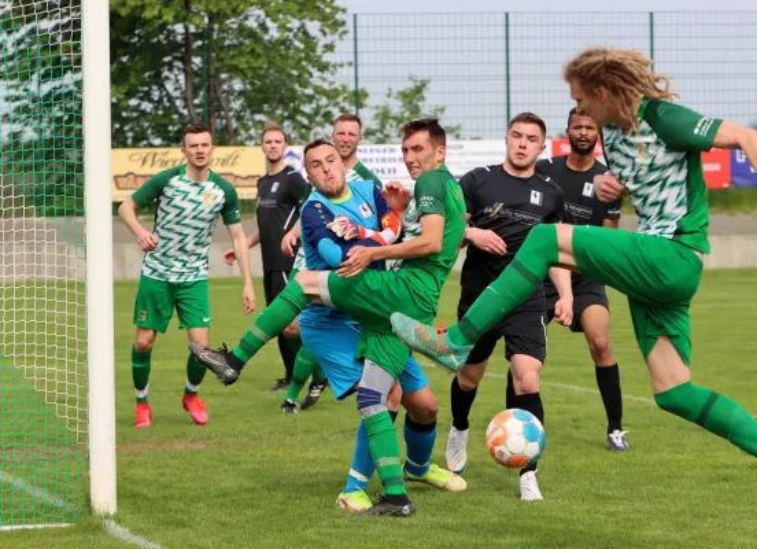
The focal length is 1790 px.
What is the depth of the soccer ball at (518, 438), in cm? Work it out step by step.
Endpoints: (515, 408), (515, 468)
Real span: about 30.1 cm
Span in pixels = 468 - 408 = 60 px
Distance from the camera = focal length * real span / span in pixels = 1790 * 30.1 / 60 = 898.0 cm
